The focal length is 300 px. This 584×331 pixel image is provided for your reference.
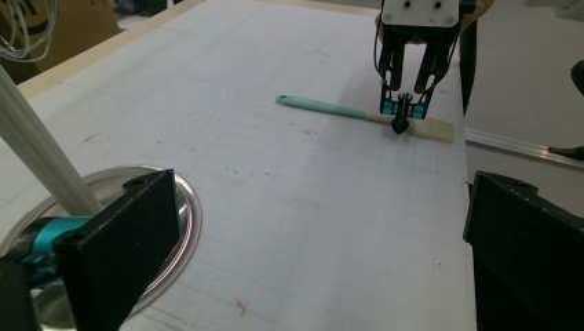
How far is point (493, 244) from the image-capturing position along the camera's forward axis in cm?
8.1

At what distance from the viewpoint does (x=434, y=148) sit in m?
0.310

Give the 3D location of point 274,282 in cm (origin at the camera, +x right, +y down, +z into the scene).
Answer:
(-1.2, 8.2, 21.0)

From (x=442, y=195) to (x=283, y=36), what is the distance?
1.213ft

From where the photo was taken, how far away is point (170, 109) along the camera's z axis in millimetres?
354

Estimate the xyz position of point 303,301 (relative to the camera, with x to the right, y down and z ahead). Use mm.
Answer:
(8, 91, 201)

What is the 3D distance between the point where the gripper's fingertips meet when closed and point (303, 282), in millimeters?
122

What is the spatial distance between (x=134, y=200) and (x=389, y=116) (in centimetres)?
31.3

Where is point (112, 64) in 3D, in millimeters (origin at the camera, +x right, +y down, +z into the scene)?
(-261, -146, 430)

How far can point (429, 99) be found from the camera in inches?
11.66

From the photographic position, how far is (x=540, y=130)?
1326 mm

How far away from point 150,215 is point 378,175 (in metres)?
0.234

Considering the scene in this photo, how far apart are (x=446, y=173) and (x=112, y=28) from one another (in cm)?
191.1

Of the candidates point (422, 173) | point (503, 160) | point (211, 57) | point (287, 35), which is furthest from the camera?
point (503, 160)

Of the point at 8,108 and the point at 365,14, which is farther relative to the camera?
the point at 365,14

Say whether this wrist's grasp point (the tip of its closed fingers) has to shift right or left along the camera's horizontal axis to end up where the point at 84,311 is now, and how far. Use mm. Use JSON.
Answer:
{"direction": "left", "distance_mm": 50}

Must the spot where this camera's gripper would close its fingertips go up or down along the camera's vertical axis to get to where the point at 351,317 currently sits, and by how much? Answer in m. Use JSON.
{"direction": "down", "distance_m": 0.092}

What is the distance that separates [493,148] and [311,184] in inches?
49.79

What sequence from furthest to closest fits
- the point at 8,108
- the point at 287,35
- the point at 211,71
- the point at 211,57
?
1. the point at 287,35
2. the point at 211,57
3. the point at 211,71
4. the point at 8,108

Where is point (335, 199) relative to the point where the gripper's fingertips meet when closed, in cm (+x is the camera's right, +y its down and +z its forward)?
(2.8, 2.2, 14.8)

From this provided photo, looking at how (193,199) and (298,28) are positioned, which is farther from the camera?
(298,28)

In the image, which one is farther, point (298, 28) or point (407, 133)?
point (298, 28)

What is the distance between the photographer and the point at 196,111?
35.2cm

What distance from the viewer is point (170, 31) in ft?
1.694

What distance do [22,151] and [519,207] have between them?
22.2 cm

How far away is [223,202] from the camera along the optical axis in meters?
0.258

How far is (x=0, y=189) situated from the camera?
10.46 inches
